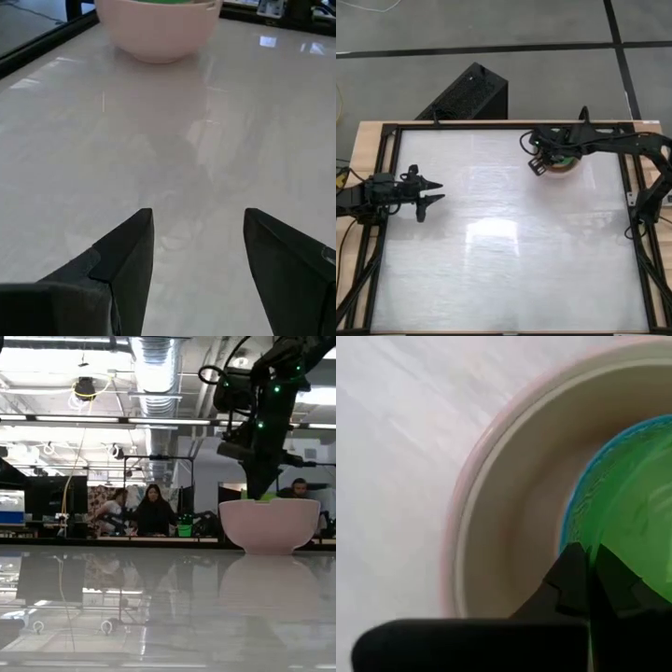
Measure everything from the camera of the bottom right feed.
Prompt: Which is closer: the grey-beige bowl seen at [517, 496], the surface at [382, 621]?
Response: the grey-beige bowl seen at [517, 496]

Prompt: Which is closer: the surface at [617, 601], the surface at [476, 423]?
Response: the surface at [617, 601]

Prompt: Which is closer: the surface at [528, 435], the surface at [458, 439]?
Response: the surface at [528, 435]

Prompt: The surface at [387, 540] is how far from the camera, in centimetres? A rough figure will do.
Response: 22 centimeters

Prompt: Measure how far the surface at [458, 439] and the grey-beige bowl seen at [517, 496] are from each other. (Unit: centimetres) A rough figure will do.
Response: 8 centimeters

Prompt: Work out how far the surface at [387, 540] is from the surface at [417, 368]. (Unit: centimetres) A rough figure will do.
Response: 12 centimeters

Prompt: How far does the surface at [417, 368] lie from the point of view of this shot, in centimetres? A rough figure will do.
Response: 23 centimeters

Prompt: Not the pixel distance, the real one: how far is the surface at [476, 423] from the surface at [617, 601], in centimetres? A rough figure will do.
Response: 18 centimeters

